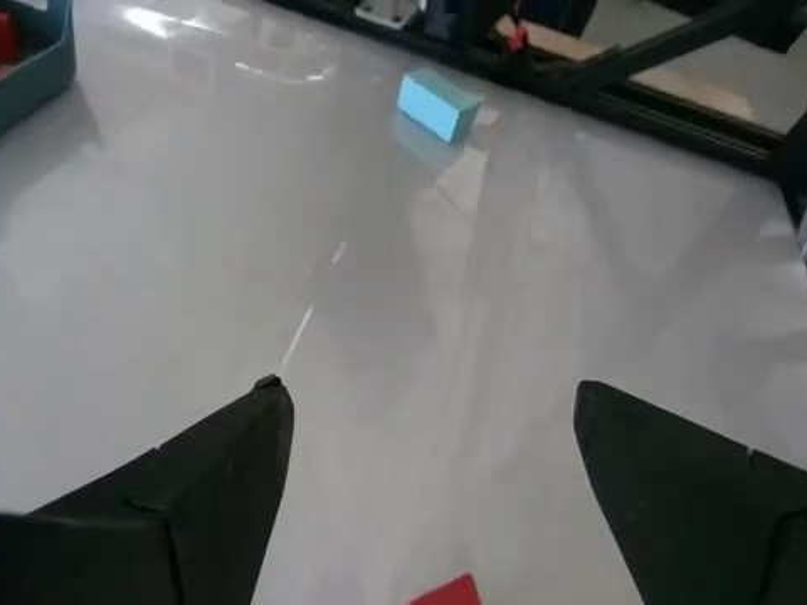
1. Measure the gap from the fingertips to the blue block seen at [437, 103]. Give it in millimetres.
382mm
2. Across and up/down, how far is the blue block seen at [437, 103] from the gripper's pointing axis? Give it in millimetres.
29mm right, 61mm up
